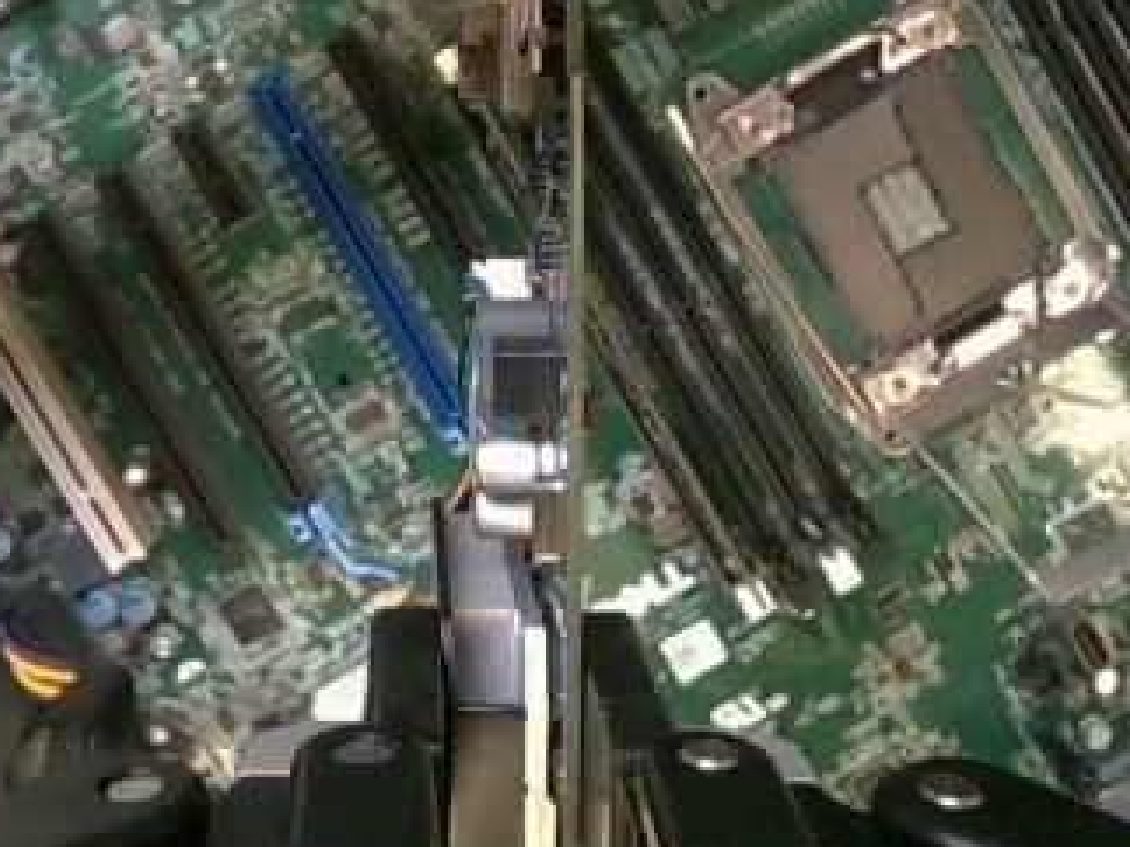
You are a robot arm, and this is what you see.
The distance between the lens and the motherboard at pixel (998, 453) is 32.5 centimetres.
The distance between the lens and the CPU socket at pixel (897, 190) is 32.1 centimetres.
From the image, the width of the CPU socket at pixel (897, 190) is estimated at 7.7 centimetres.
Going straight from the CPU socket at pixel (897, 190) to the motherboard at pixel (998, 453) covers 6.7 centimetres.
